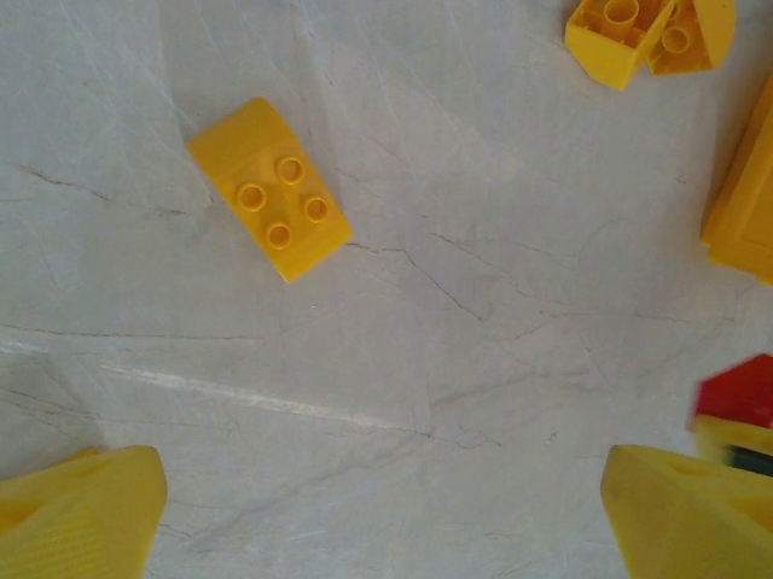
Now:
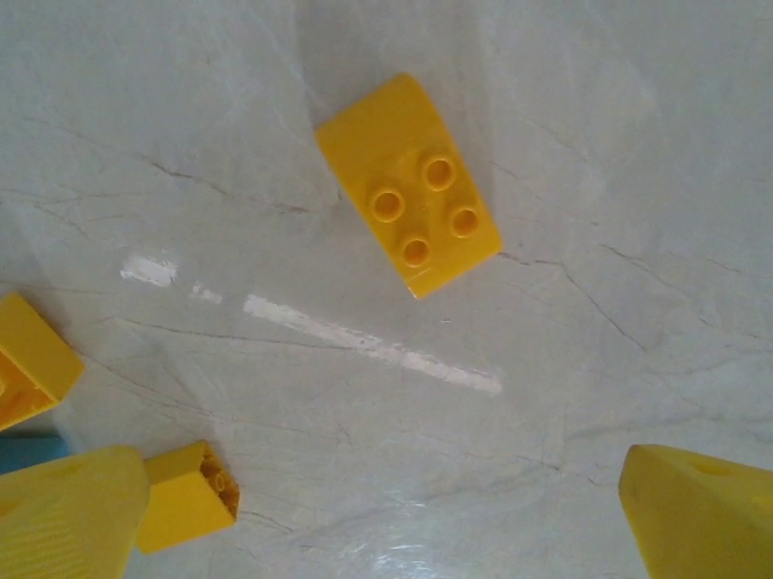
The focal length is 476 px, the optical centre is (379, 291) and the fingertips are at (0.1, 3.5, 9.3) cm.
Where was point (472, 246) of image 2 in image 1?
[327, 230]
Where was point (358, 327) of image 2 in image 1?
[237, 316]
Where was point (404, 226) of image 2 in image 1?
[267, 214]
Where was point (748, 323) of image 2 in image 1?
[552, 292]
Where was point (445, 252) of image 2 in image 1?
[304, 236]
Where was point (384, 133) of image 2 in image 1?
[245, 141]
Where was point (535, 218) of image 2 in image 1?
[377, 213]
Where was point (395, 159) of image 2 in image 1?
[256, 161]
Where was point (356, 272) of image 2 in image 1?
[231, 265]
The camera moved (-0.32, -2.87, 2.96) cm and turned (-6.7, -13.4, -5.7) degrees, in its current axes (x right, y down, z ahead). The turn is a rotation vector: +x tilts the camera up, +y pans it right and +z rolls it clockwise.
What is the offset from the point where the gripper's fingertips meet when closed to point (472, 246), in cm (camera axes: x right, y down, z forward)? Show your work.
In image 1: (327, 230)
Lens distortion: small
With the camera's turn undone = (327, 230) rotated by (6.7, 13.4, 5.7) degrees = (448, 172)
Parallax in y = 172 - 246 = -74 px
Pixels from centre = 172 - 291 = -119 px
Depth = (focal length * move down - pixels from centre * move ahead) / parallax = (476 * (-2.87) - (-119) * 2.96) / (-74) = (-1366.12 - (-352.24)) / (-74) = -1013.88 / (-74) = 13.7 cm
Right of the camera = (x - centre x) * depth / focal length = (472 - 379) * 13.7 / 476 = 2.7 cm
Down from the camera = (y - centre y) * depth / focal length = (246 - 291) * 13.7 / 476 = -1.3 cm
Offset = (right, down, depth) - fingertips = (2.7, -1.3, 13.7) - (0.1, 3.5, 9.3) = (2.6, -4.8, 4.4) cm
If I closed now, would that point be between the fingertips? no
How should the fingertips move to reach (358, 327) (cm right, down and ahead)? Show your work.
In image 1: (237, 316)
Lens distortion: small
With the camera's turn undone = (237, 316) rotated by (6.7, 13.4, 5.7) degrees = (353, 252)
Parallax in y = 252 - 327 = -75 px
Pixels from centre = 252 - 291 = -39 px
Depth = (focal length * move down - pixels from centre * move ahead) / parallax = (476 * (-2.87) - (-39) * 2.96) / (-75) = (-1366.12 - (-115.44)) / (-75) = -1250.68 / (-75) = 16.7 cm
Right of the camera = (x - centre x) * depth / focal length = (358 - 379) * 16.7 / 476 = -0.7 cm
Down from the camera = (y - centre y) * depth / focal length = (327 - 291) * 16.7 / 476 = 1.3 cm
Offset = (right, down, depth) - fingertips = (-0.7, 1.3, 16.7) - (0.1, 3.5, 9.3) = (-0.8, -2.2, 7.4) cm
If I closed now, would that point be between the fingertips? no
